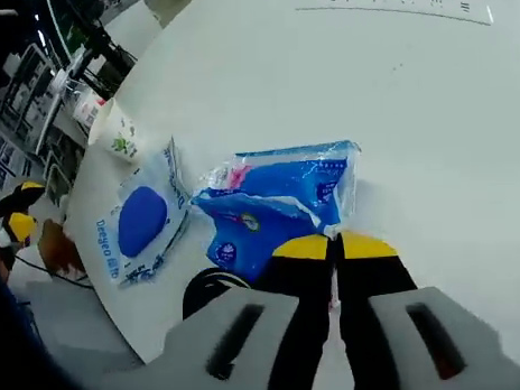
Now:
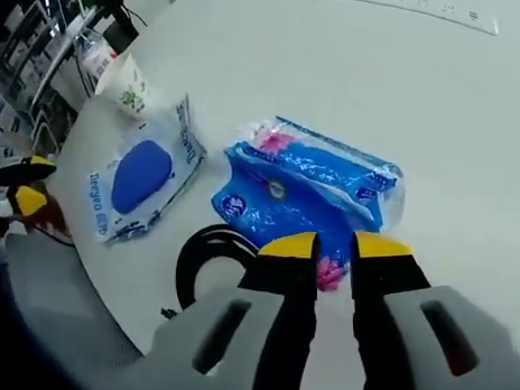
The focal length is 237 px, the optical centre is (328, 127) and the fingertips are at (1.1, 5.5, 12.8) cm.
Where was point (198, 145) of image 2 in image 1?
[184, 191]
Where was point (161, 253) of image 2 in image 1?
[168, 293]
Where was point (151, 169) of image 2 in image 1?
[149, 215]
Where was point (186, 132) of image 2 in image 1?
[174, 178]
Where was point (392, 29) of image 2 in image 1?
[376, 36]
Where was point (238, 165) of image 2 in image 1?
[212, 211]
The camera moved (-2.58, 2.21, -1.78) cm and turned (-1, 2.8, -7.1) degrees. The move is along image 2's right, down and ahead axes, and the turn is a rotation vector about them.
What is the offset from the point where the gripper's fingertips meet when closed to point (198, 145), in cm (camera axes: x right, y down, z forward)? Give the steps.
Match in image 1: (184, 191)
Lens distortion: too large to triangulate
Estimated depth ≈ 19.3 cm
Right of the camera ≈ -11.9 cm
Down from the camera ≈ 1.7 cm
From the fingertips = (right, down, depth) - fingertips = (-11.9, 1.7, 19.3) - (1.1, 5.5, 12.8) = (-13.0, -3.8, 6.5) cm
Between the fingers? no
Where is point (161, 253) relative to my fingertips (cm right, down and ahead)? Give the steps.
Match in image 1: (168, 293)
Lens distortion: too large to triangulate
Estimated depth ≈ 16.3 cm
Right of the camera ≈ -16.2 cm
Down from the camera ≈ 12.4 cm
From the fingertips = (right, down, depth) - fingertips = (-16.2, 12.4, 16.3) - (1.1, 5.5, 12.8) = (-17.3, 6.9, 3.5) cm
Between the fingers? no
